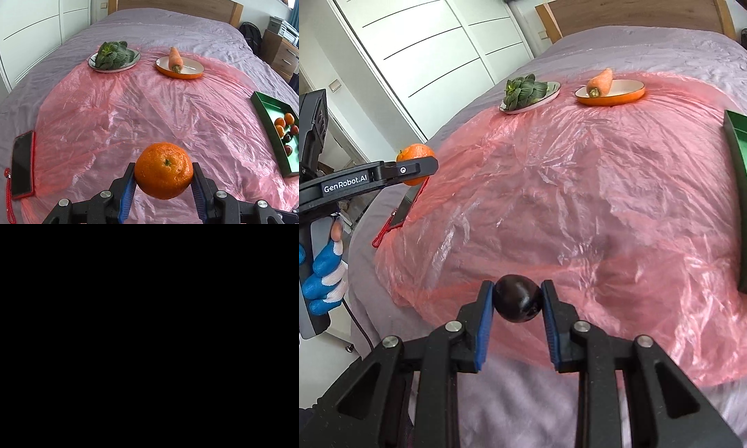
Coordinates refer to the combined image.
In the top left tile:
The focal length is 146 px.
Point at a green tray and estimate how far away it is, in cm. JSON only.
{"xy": [263, 109], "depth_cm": 35.9}
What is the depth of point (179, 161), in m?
0.099
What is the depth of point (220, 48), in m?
0.777
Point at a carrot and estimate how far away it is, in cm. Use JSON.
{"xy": [176, 60], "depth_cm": 42.3}
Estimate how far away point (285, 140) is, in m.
0.312
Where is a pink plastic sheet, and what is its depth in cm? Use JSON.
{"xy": [138, 111], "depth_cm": 30.8}
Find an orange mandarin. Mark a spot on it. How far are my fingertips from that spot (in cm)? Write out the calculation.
Where the fingertips would meet: at (162, 167), depth ≈ 13.1 cm
Orange mandarin: at (163, 170), depth ≈ 9.4 cm
Forward = object depth − fingertip depth = 9.4 − 13.1 = -3.7 cm
Right of the fingertips ≈ 0.1 cm
Down from the fingertips ≈ -0.8 cm
Straight-line distance = √(forward² + right² + down²) = √((-3.7)² + 0.1² + (-0.8)²) = 3.8 cm
